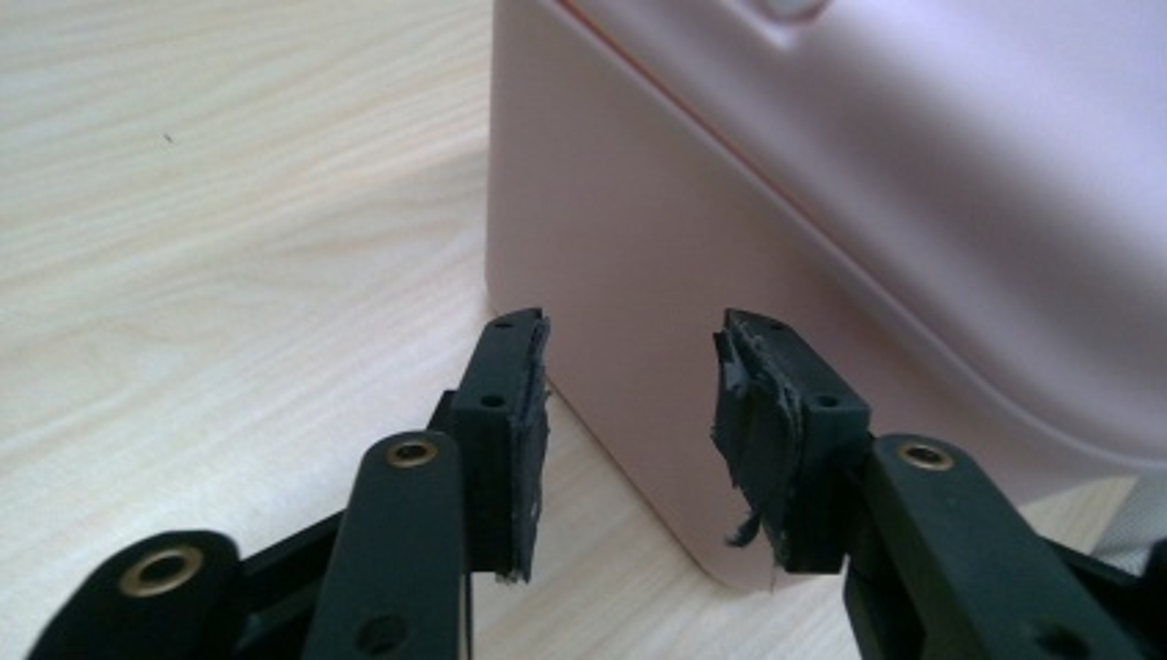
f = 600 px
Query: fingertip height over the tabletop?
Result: 9.0 centimetres.
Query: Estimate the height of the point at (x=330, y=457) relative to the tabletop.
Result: 0.0 centimetres.
